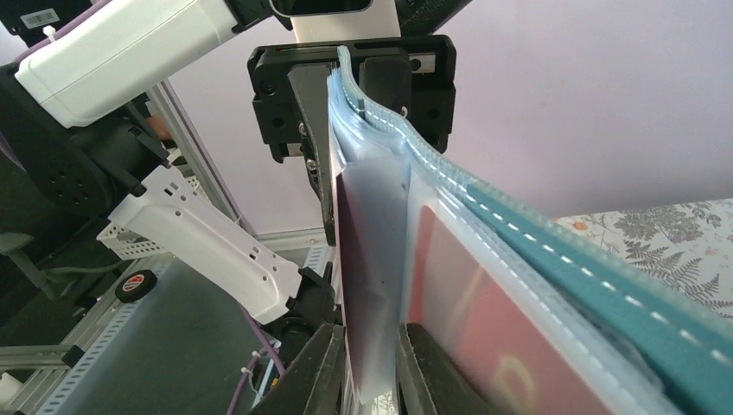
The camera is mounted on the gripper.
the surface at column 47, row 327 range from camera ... 160.8 centimeters
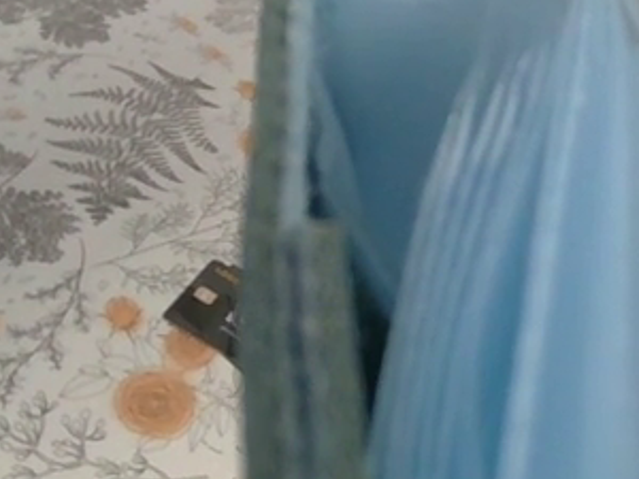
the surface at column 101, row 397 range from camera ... 45.1 centimeters
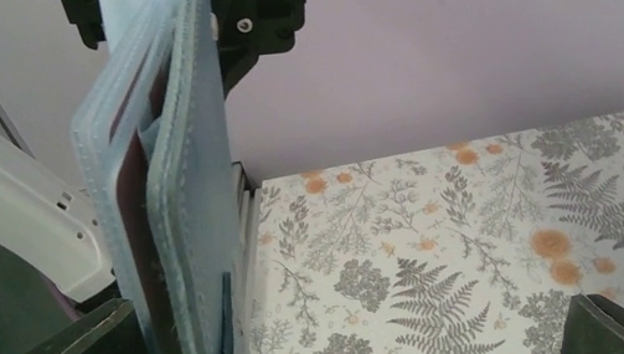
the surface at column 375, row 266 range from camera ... 59.1 centimeters
